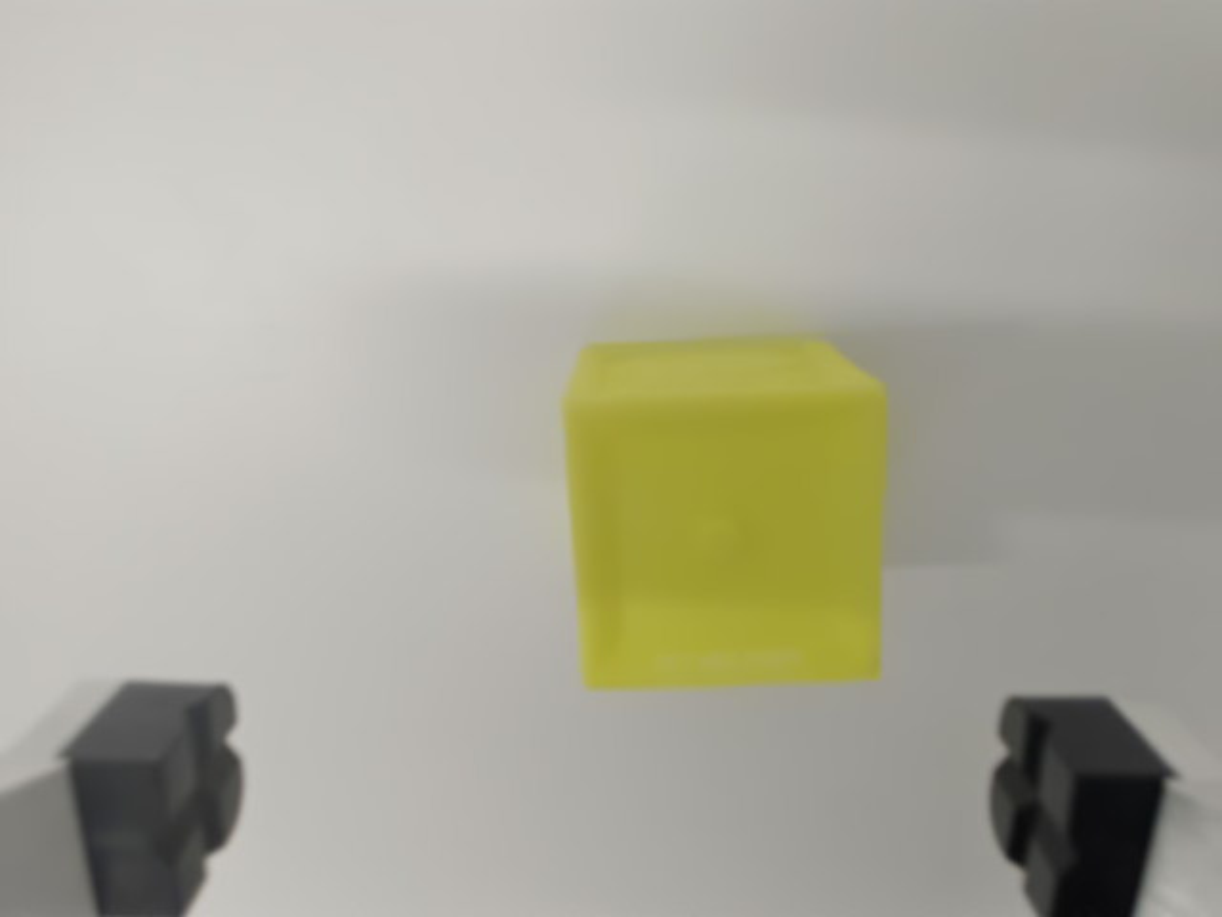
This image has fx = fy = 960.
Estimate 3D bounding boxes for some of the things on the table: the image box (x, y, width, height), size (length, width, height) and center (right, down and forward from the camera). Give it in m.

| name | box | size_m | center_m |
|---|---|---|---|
| yellow cube | [565, 338, 321, 350] | [0.058, 0.055, 0.051] | [0.022, 0.008, 0.196] |

